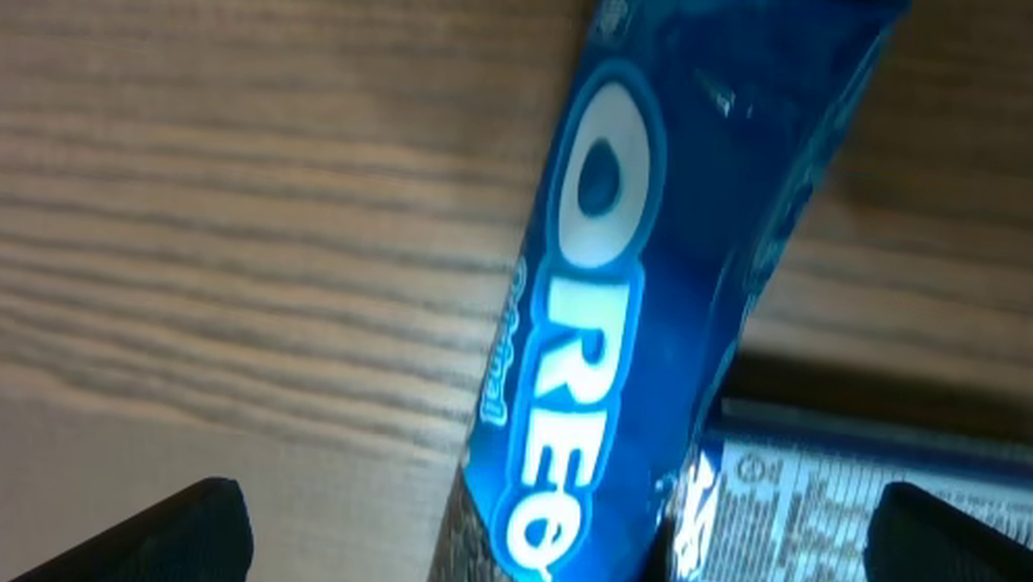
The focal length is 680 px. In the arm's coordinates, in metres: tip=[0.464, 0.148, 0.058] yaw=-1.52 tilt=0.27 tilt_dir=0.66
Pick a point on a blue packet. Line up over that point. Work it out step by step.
Blue packet: pixel (743, 23)
Spot straight below the gripper: (567, 437)
Gap right in the image ≈ 0.026 m
Gap up in the image ≈ 0.069 m
Image right, in the arm's axes = (cos(yaw), sin(yaw)) = (cos(-1.52), sin(-1.52)) = (0.051, -0.999)
Image up, in the arm's axes = (-sin(yaw), cos(yaw)) = (0.999, 0.051)
Move = gap right · image right + gap up · image up = 0.026 · (0.051, -0.999) + 0.069 · (0.999, 0.051) = (0.070, -0.022) m
Goal = tip + move = (0.464, 0.148) + (0.070, -0.022) = (0.534, 0.126) m
Length of the move = √(0.070² + (-0.022)²) = 0.073 m
Lined up to begin with (within 0.02 m)? 0.073 ≥ 0.02, so no
